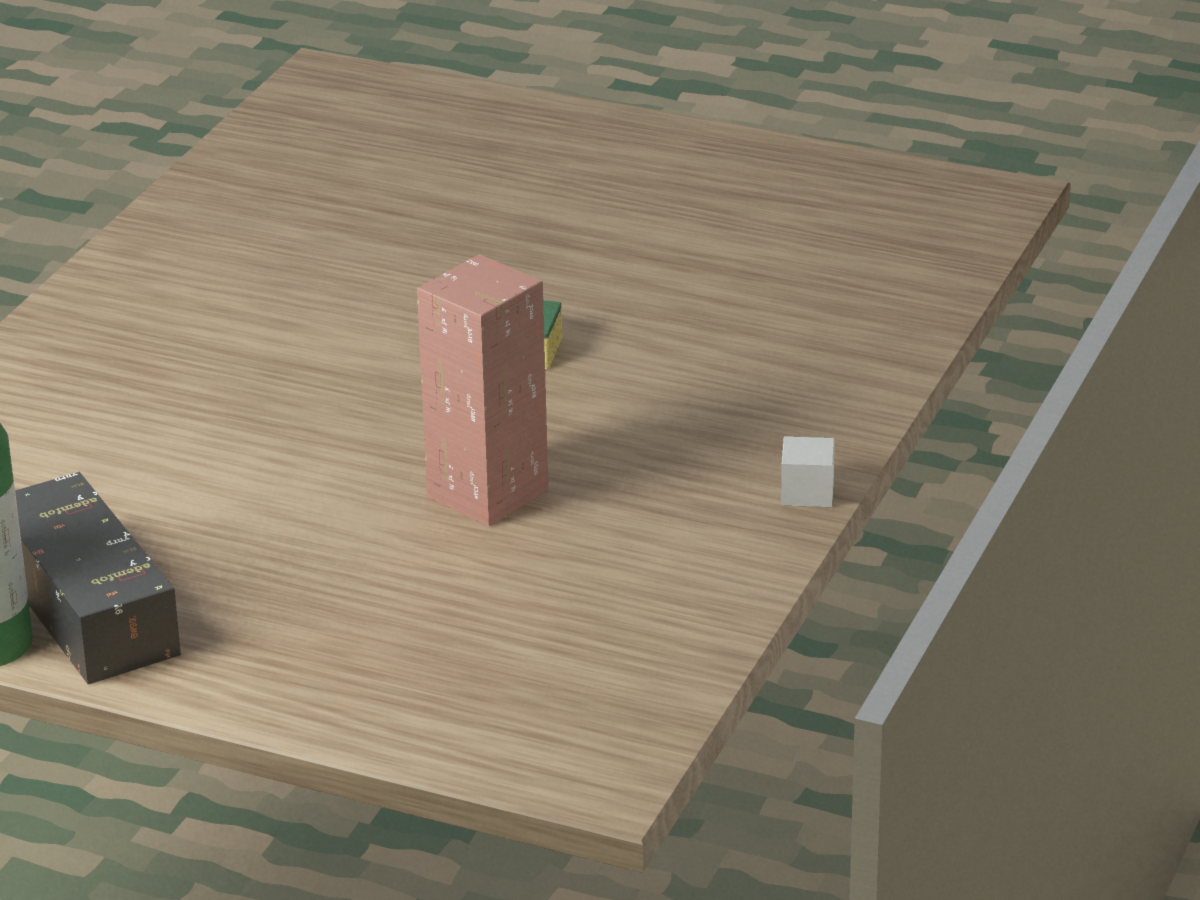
The distance between the camera and the box at pixel column 93, row 581 comes out to 2.81 m.
Taking depth into account, the spot at pixel column 797, row 497 and the block at pixel column 807, row 471 are 0.03 m apart.
The camera depth at the block at pixel column 807, row 471 is 2.98 m.
